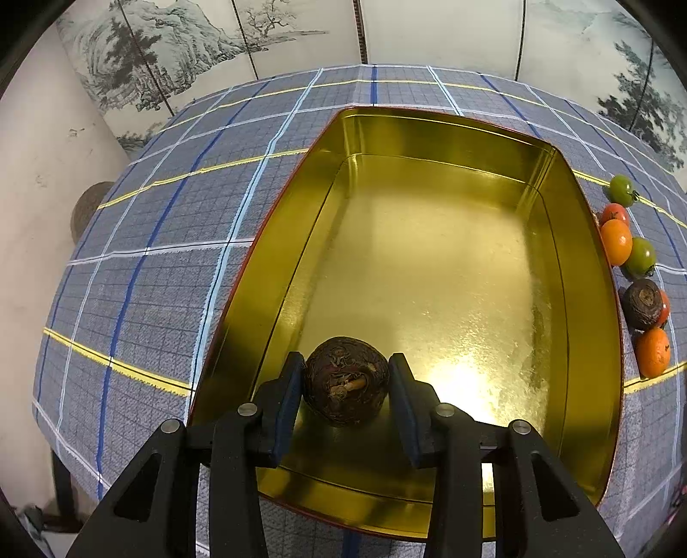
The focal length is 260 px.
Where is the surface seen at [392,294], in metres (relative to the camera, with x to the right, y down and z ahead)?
(0.027, 0.002, 0.147)

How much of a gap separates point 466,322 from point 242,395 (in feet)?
0.406

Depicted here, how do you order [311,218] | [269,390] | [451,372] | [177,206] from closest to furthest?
[269,390], [451,372], [311,218], [177,206]

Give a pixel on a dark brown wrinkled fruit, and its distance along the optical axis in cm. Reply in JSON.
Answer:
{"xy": [345, 379], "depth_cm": 10.2}

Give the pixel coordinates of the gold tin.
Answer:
(593,301)

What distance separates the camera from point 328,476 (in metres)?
0.106

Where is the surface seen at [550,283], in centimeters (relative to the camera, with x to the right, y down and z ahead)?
(13.6, -0.4, 13.6)

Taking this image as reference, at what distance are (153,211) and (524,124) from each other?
465 millimetres

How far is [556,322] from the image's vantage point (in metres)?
0.124

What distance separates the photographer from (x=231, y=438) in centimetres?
6.2

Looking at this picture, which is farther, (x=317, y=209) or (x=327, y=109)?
(x=327, y=109)

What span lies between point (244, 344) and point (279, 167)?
17.5 cm

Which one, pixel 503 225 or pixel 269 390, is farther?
pixel 503 225

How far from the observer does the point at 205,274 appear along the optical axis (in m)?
0.174

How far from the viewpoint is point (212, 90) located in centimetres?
80.4

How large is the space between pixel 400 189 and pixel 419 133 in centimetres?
5.0

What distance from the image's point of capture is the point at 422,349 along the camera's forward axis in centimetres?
13.1

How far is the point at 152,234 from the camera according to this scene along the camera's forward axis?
210mm

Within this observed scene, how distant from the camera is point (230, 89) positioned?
16.24 inches
